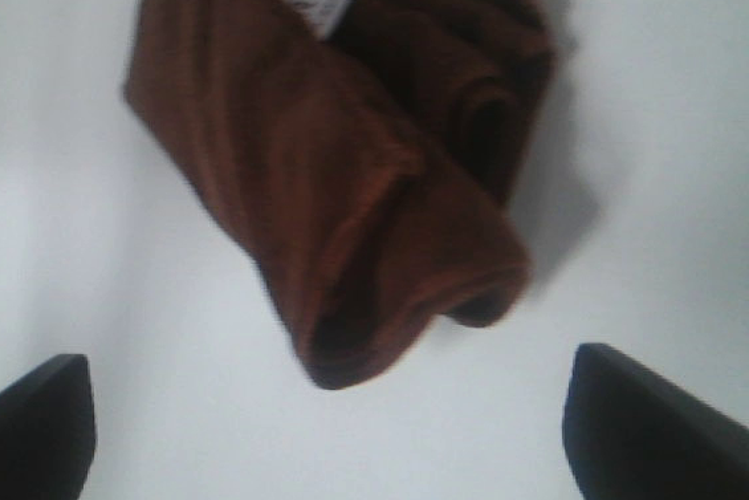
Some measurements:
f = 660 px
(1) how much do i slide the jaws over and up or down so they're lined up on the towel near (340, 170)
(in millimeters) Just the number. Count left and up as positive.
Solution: [-5, +24]
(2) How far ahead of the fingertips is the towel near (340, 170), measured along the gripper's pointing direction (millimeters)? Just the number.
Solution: 65
